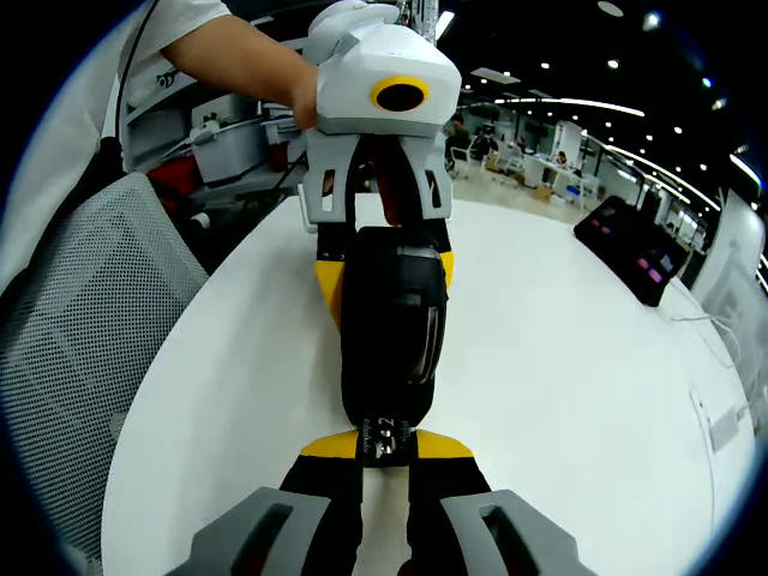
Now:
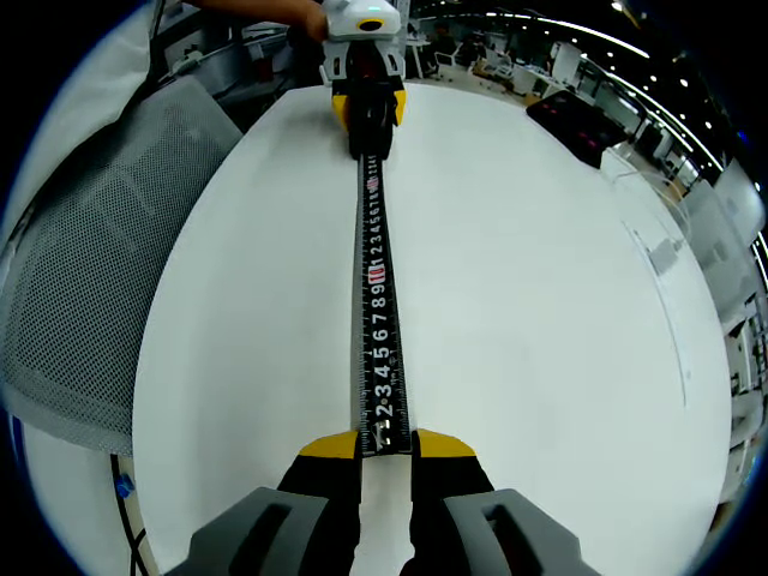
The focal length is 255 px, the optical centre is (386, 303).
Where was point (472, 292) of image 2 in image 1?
out of view
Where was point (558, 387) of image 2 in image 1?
out of view
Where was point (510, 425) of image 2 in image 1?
out of view
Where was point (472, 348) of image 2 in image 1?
out of view
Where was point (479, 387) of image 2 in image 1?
out of view
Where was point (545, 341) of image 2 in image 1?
out of view
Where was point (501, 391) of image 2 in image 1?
out of view
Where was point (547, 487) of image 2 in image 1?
out of view
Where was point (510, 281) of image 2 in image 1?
out of view
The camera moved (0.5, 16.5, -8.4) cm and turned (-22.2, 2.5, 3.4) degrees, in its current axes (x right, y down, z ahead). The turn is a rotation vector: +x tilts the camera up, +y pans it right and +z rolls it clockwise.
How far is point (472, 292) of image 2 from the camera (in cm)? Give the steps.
Same point in image 1: out of view, so can't triangulate
Estimated depth ≈ 16.2 cm
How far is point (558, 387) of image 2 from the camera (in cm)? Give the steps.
Same point in image 1: out of view, so can't triangulate
Estimated depth ≈ 13.6 cm
